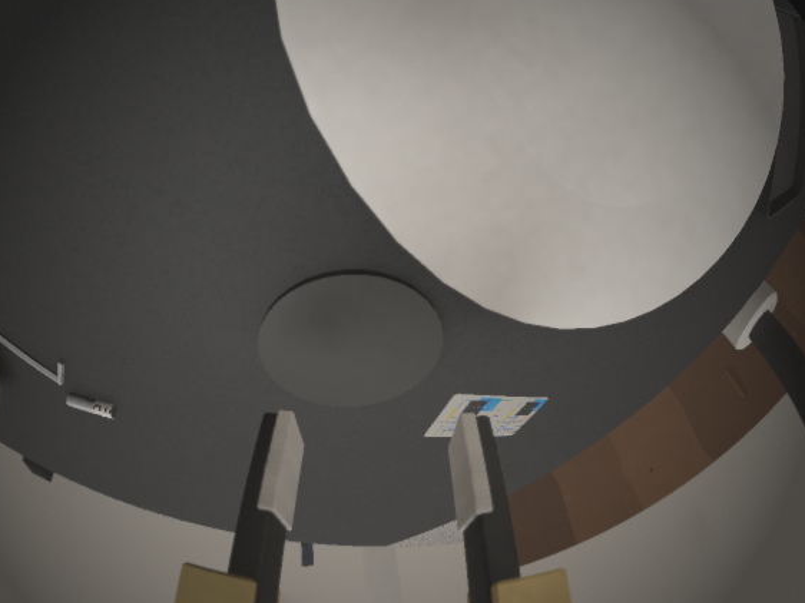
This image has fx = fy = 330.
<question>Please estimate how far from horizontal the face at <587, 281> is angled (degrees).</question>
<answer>23</answer>
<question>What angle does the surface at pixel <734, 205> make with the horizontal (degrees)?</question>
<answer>23</answer>
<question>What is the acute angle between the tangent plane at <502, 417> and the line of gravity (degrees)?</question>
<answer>90</answer>
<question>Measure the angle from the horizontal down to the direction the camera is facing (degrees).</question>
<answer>51</answer>
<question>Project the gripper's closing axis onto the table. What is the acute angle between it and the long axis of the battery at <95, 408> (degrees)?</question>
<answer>17</answer>
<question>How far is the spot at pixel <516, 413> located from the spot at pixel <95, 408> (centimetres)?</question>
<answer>31.4</answer>
